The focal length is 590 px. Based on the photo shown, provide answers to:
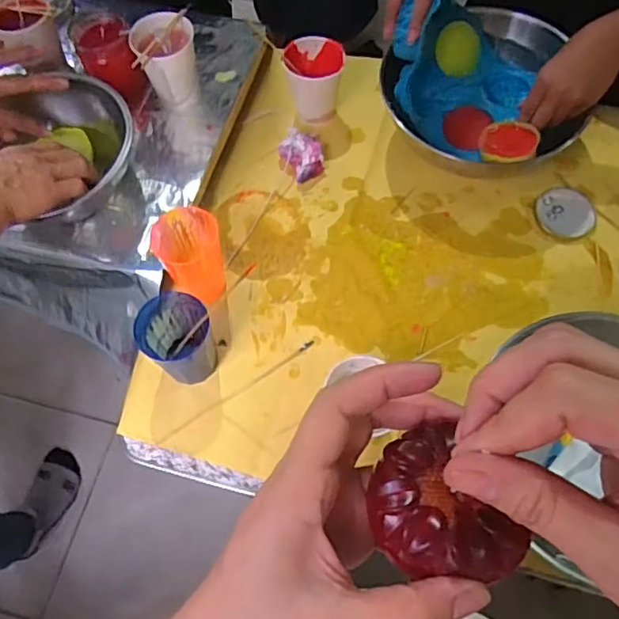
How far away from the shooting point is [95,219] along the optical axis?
66.2cm

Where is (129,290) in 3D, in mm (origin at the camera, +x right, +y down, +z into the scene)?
(-199, -21, 648)

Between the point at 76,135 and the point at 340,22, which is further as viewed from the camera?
the point at 340,22

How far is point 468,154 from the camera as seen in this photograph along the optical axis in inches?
26.27

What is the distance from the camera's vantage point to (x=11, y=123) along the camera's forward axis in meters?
0.623

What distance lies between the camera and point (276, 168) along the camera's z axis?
730 mm

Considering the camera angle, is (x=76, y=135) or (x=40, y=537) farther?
(x=40, y=537)

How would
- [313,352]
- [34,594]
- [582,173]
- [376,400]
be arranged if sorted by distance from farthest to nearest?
[34,594]
[582,173]
[313,352]
[376,400]

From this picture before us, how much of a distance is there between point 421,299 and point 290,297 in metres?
0.146

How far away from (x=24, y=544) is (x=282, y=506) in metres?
1.023

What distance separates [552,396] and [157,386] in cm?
49.6

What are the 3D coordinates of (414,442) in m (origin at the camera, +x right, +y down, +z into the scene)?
(0.043, 0.054, 0.240)

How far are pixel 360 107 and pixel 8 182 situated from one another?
0.432 metres

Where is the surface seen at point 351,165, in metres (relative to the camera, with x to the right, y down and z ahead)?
(0.052, -0.180, 0.731)

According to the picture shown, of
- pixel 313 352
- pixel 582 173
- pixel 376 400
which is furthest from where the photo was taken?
pixel 582 173

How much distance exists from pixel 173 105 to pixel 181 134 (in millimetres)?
38

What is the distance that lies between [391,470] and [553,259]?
516mm

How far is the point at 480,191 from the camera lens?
0.720 m

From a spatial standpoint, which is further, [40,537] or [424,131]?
[40,537]

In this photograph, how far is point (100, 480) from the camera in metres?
1.247

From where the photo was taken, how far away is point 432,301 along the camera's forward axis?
65.1 centimetres

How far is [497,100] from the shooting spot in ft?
2.320

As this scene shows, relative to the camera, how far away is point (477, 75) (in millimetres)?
712
